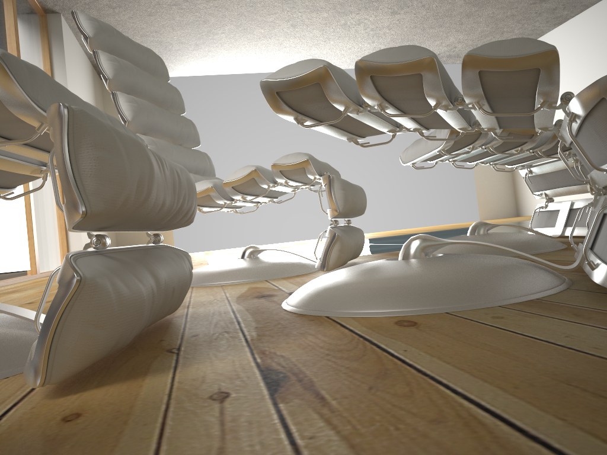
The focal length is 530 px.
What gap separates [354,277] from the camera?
94 cm

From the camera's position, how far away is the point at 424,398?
0.42 m

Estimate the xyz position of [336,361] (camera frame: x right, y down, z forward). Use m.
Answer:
(0.04, 0.16, 0.56)

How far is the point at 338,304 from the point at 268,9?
201 inches

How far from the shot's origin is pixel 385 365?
1.72 ft

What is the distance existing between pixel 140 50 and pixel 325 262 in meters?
1.15

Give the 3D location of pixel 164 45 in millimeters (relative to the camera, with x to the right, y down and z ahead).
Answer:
(-1615, -1928, 6104)

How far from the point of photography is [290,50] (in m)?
6.70

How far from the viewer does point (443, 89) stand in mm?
798

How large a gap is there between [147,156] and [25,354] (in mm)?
316

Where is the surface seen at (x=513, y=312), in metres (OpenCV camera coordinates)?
(0.29, 0.14, 0.72)

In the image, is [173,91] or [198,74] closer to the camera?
[173,91]

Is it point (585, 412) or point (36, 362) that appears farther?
point (36, 362)

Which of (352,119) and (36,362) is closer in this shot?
(36,362)

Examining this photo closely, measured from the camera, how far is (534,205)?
7742mm

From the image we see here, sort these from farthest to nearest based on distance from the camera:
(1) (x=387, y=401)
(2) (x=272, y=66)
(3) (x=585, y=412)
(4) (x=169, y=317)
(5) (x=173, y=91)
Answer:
(2) (x=272, y=66) → (5) (x=173, y=91) → (4) (x=169, y=317) → (1) (x=387, y=401) → (3) (x=585, y=412)

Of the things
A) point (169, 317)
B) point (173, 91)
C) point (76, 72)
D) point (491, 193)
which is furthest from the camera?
point (491, 193)

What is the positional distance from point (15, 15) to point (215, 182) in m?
3.31

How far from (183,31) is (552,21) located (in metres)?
4.61

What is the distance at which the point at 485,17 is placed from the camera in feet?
20.7

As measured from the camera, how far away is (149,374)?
59cm

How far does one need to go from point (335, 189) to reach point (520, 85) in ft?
2.77

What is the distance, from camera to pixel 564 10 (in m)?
6.34
